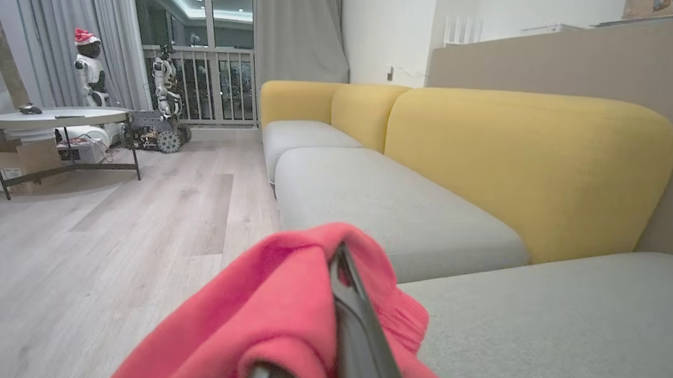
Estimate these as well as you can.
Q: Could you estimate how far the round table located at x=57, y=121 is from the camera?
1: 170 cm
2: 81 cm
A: 1
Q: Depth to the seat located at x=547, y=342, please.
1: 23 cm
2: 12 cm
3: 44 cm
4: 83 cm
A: 3
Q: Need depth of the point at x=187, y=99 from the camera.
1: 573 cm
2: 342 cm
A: 2
